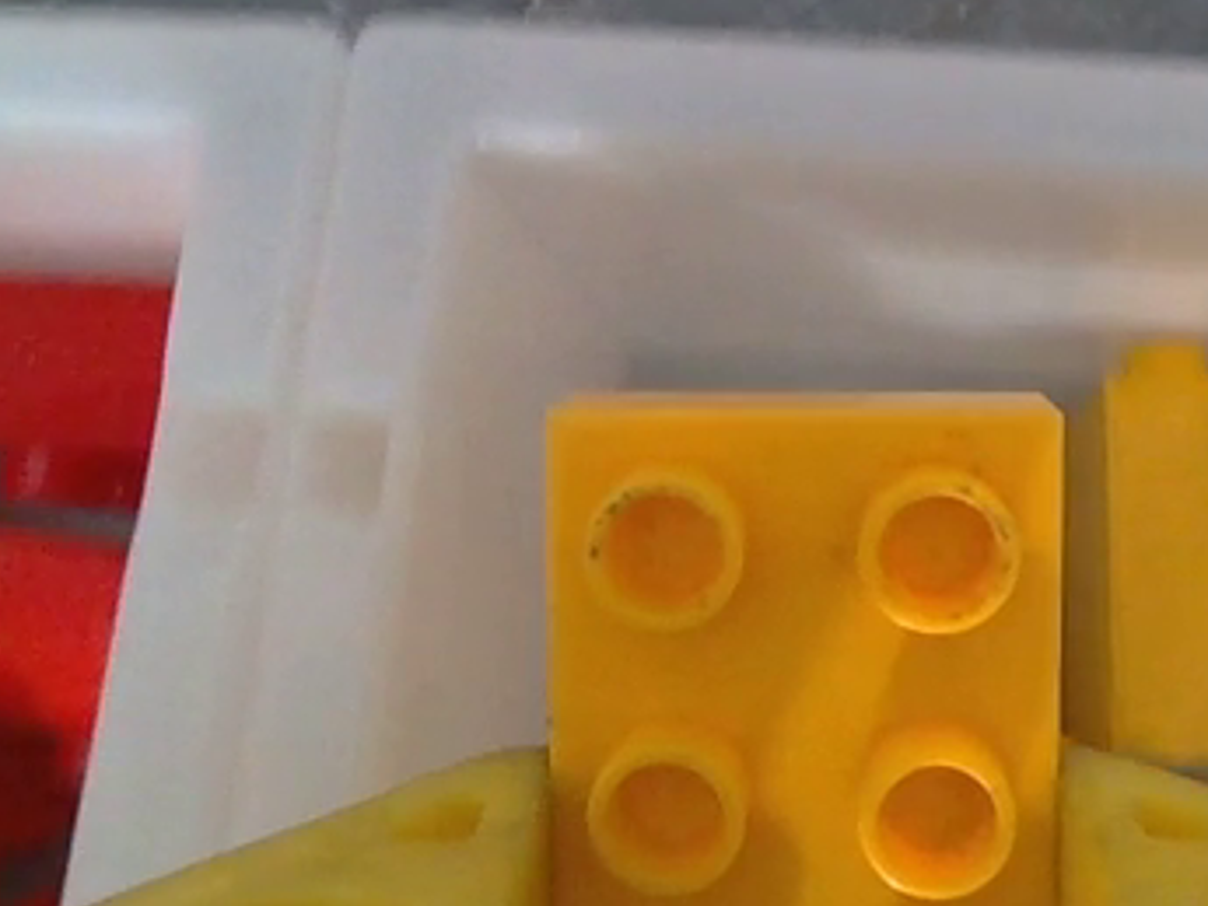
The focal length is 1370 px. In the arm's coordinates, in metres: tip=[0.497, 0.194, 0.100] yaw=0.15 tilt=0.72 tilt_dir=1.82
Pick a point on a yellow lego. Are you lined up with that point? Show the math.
Yellow lego: at (800, 687)
Spot straight below the gripper: (818, 821)
Error right in the image ≈ -0.001 m
Error up in the image ≈ 0.009 m
Image right, in the arm's axes = (cos(yaw), sin(yaw)) = (cos(0.15), sin(0.15)) = (0.989, 0.149)
Image up, in the arm's axes = (-sin(yaw), cos(yaw)) = (-0.149, 0.989)
Move = error right * image right + error up * image up = -0.001 * (0.989, 0.149) + 0.009 * (-0.149, 0.989) = (-0.002, 0.009) m
Goal = tip + move = (0.497, 0.194) + (-0.002, 0.009) = (0.495, 0.203) m
Length of the move = sqrt((-0.002)^2 + 0.009^2) = 0.009 m
Lined up (within 0.02 m)? 0.009 < 0.02, so yes
